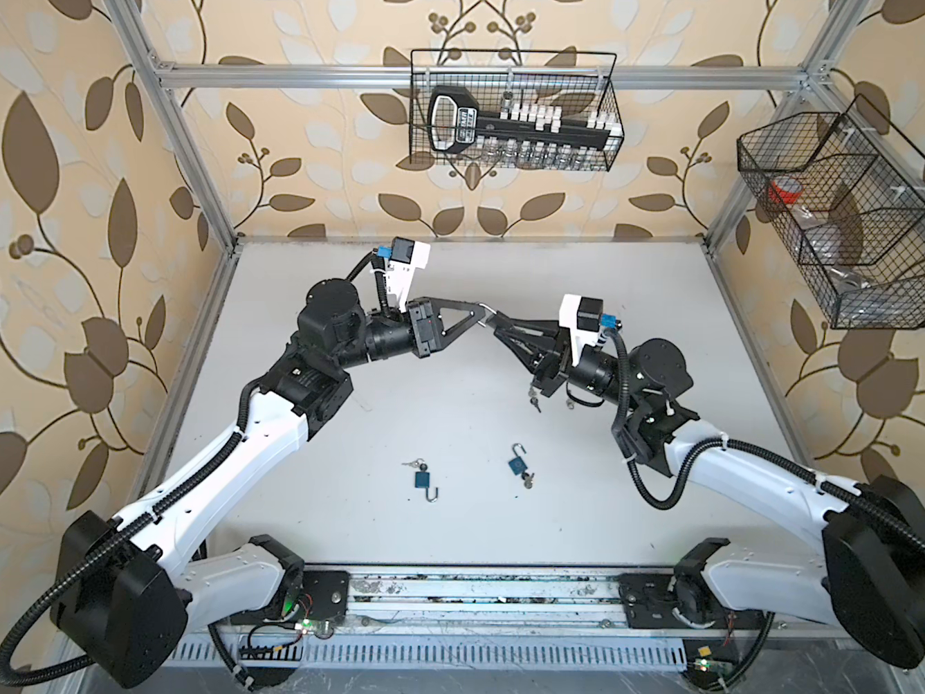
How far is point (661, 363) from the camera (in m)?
0.583
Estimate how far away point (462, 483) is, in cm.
86.7
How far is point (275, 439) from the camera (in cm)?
50.2
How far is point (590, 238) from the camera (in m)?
1.259
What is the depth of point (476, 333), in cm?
64.5
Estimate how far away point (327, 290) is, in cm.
55.8
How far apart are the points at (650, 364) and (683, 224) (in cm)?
78.7
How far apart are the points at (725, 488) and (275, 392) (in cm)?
49.2
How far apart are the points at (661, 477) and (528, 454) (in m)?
0.307
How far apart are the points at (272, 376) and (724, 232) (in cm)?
110.3
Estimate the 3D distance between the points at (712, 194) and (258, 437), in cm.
110.2
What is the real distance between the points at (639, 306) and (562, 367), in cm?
56.1
